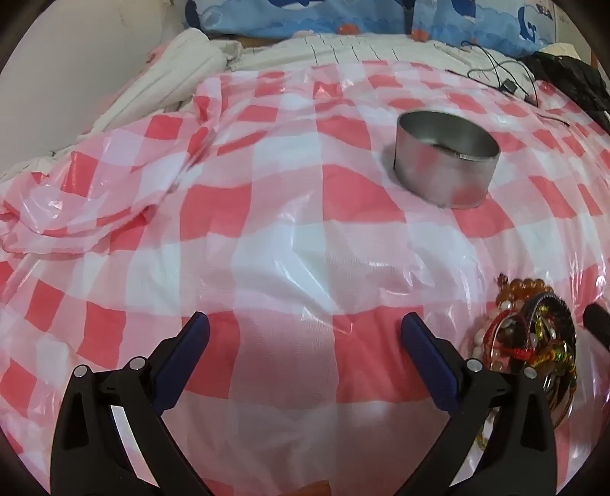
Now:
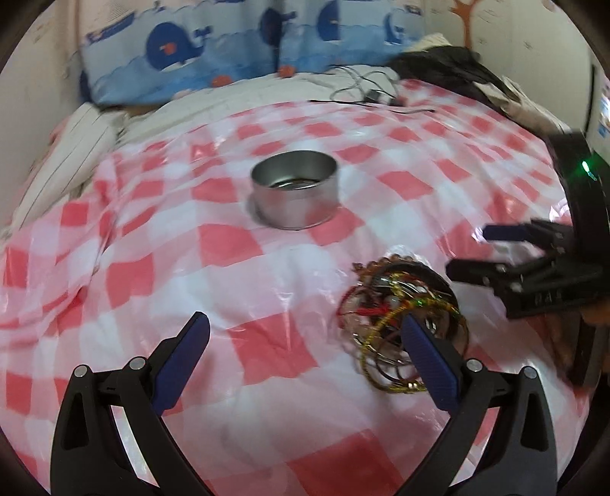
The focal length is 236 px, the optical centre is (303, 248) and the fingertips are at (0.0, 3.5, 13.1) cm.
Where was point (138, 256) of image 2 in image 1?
[233, 183]
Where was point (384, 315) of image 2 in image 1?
[530, 361]
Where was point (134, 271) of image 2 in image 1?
[223, 200]
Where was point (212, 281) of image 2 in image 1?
[331, 242]
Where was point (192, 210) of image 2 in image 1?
[315, 144]
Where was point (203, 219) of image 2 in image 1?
[329, 158]
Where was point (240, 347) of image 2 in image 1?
[343, 344]
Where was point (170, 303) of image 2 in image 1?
[265, 257]
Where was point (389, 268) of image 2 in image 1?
[544, 299]
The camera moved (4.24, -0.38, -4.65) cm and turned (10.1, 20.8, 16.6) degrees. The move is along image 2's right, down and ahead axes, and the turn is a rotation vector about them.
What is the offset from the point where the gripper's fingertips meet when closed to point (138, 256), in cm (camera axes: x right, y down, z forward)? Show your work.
Same point in image 1: (233, 183)
Lens distortion: too large to triangulate
Estimated depth: about 19.8 cm
Right of the camera: about -16.8 cm
Down from the camera: about 0.8 cm
Offset = (right, down, depth) - fingertips = (-16.8, 0.8, 19.8) - (0.0, 3.5, 13.1) = (-16.8, -2.7, 6.7) cm
If I closed now, would that point be between the fingertips? no
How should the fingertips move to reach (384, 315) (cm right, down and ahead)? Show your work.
Same point in image 1: (530, 361)
Lens distortion: too large to triangulate
Estimated depth: about 13.8 cm
Right of the camera: about 5.1 cm
Down from the camera: about 4.2 cm
Offset = (right, down, depth) - fingertips = (5.1, 4.2, 13.8) - (0.0, 3.5, 13.1) = (5.1, 0.7, 0.7) cm
If I closed now, would that point be between the fingertips? no
